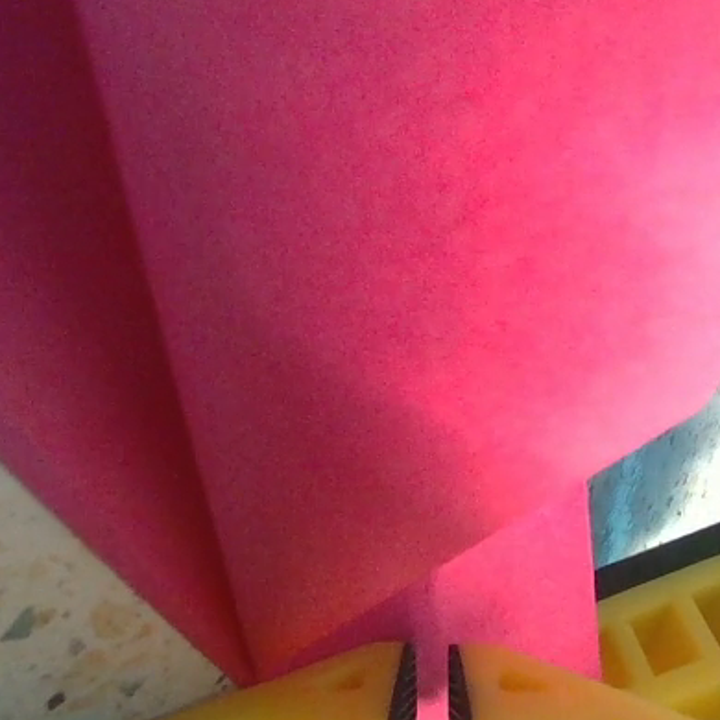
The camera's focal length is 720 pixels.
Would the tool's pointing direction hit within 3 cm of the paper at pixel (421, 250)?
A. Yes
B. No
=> B
